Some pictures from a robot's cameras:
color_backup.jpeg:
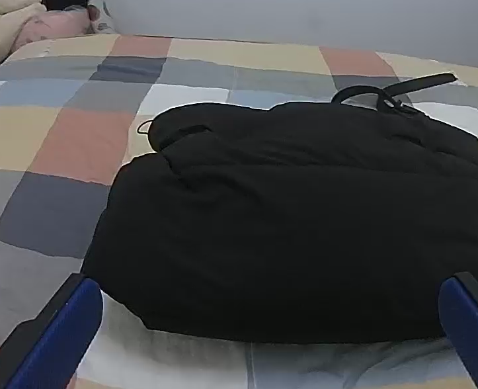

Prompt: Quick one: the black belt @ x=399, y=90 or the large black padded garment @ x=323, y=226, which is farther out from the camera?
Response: Farther: the black belt

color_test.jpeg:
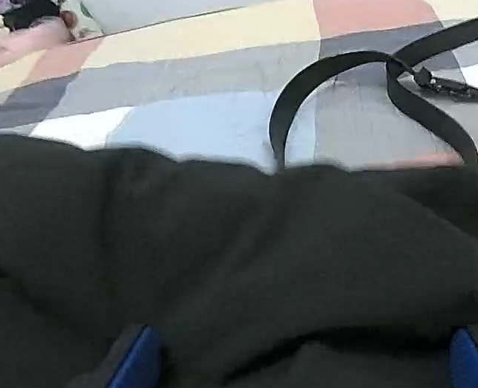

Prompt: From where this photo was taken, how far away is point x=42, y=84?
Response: I'd estimate 844 mm.

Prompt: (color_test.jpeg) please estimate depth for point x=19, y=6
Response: About 1762 mm.

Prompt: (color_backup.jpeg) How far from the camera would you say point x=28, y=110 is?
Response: Close to 832 mm.

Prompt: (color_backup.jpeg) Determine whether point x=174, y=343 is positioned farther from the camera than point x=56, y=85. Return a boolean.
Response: False

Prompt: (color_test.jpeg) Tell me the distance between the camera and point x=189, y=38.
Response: I'd estimate 795 mm.

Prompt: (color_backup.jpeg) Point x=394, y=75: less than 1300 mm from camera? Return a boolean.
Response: True

